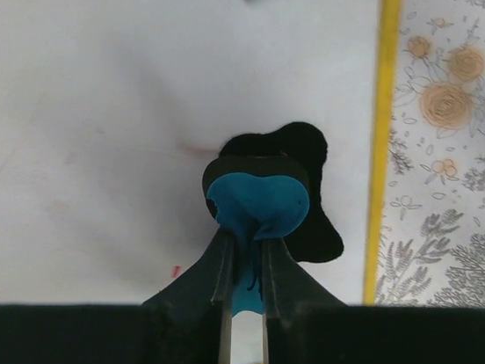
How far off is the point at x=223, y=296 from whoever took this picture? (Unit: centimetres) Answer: 8.2
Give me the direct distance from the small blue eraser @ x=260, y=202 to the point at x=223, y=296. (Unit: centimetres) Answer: 4.5
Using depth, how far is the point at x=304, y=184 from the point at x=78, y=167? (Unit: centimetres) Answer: 8.8
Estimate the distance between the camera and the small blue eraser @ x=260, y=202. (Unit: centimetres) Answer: 12.1
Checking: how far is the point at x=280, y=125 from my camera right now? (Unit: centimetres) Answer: 12.8
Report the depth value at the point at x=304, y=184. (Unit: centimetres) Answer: 11.9
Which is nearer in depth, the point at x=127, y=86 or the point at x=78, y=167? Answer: point at x=127, y=86
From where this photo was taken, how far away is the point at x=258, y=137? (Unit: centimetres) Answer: 13.2
